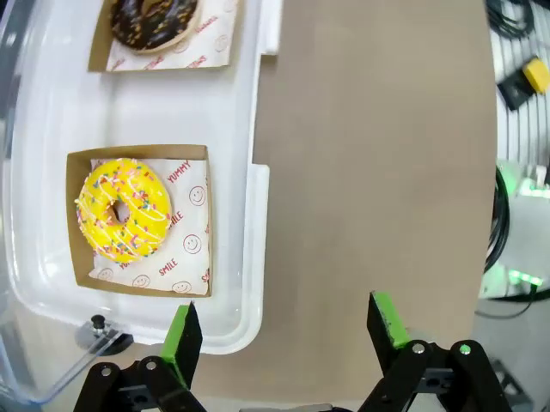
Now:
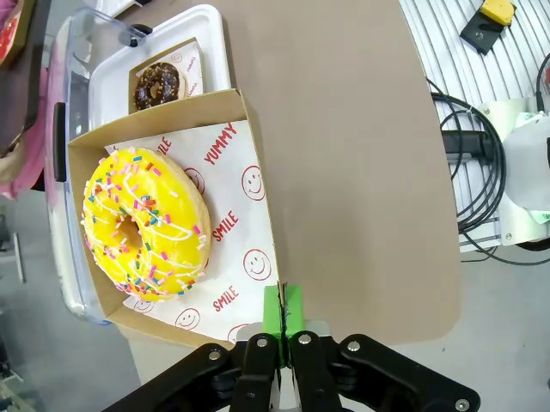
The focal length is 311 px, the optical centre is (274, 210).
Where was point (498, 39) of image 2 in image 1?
[525, 102]
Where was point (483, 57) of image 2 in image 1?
[508, 112]
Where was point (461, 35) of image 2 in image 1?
[499, 85]
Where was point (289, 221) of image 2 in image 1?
[310, 254]
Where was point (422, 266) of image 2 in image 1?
[439, 326]
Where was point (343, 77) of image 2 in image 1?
[423, 92]
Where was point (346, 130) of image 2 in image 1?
[412, 158]
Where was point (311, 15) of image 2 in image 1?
[401, 0]
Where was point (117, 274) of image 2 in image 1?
moved
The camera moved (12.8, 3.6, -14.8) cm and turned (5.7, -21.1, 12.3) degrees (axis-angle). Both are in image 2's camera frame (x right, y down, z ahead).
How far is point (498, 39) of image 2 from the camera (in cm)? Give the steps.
Match in image 1: (525, 102)
Lens distortion: too large to triangulate
Depth ~ 40.2 cm
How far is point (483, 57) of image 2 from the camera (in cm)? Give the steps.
Match in image 1: (508, 112)
Lens distortion: too large to triangulate
Depth ~ 41.9 cm
